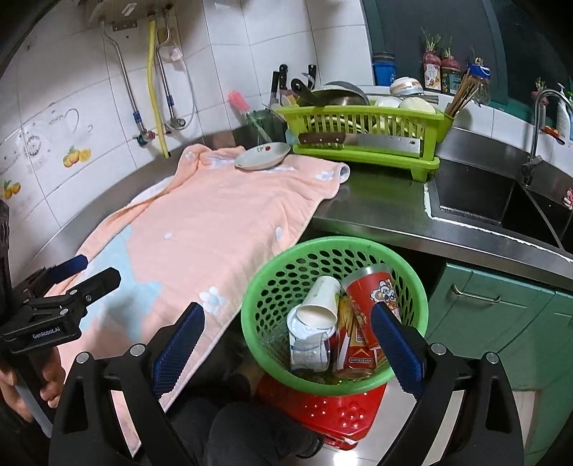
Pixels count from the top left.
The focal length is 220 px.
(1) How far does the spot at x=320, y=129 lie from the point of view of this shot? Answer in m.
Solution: About 0.502 metres from the camera.
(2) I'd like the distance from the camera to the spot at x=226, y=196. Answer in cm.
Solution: About 51.7 centimetres from the camera.
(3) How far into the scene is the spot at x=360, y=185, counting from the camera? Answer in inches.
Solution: It's about 18.8 inches away.
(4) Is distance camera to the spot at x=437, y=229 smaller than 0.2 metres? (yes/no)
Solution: no
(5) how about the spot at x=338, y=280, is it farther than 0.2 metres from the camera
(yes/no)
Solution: yes
